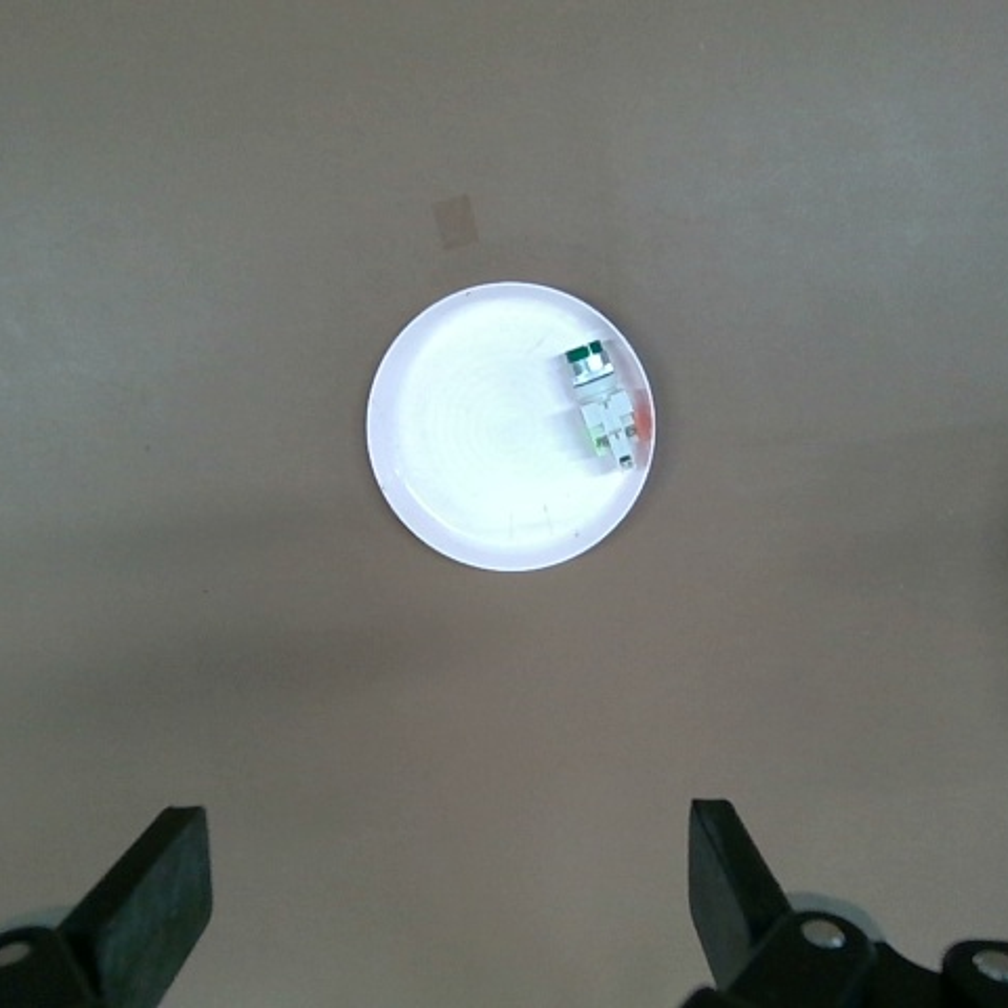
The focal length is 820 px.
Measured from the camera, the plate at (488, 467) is 21.4in away.
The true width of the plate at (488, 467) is 7.3in.
